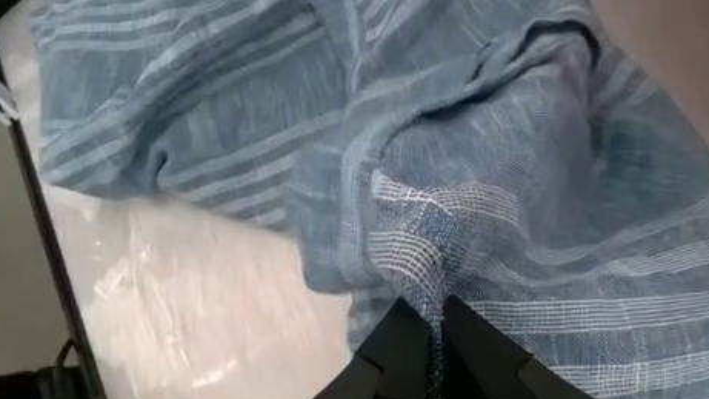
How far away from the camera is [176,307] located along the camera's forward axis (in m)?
0.39

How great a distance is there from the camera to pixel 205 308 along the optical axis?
0.38 meters

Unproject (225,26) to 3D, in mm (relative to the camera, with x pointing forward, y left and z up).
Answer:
(349, 87, 116)

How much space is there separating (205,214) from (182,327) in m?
0.09

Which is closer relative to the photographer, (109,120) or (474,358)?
(474,358)

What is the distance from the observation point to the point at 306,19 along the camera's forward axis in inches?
13.99

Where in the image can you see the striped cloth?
(529, 196)

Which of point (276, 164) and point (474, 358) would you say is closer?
point (474, 358)

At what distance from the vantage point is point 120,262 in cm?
41.9

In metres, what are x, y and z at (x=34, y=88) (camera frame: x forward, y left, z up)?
(0.489, 0.301, 0.104)

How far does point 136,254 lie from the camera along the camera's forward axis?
414mm

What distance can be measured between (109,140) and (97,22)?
10.2 centimetres

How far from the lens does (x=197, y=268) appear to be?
1.275 feet

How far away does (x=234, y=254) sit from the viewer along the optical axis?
378mm

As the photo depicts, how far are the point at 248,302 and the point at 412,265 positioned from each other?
29.2cm

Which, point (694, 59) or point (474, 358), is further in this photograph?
point (694, 59)

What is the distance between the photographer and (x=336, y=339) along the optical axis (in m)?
0.34

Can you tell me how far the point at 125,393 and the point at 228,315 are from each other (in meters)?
0.12
